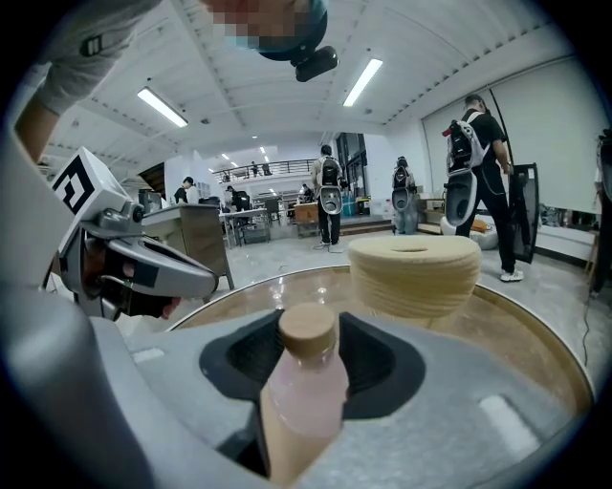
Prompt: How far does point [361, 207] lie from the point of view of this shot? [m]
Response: 5.372 m.

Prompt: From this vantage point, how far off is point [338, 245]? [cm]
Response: 244.2 cm.

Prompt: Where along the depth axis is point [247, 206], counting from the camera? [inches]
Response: 164.7 in.

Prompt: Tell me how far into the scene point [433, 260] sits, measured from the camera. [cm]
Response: 13.8 cm.

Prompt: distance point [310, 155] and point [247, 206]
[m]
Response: 4.186 m.

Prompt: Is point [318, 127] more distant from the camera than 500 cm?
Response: No.

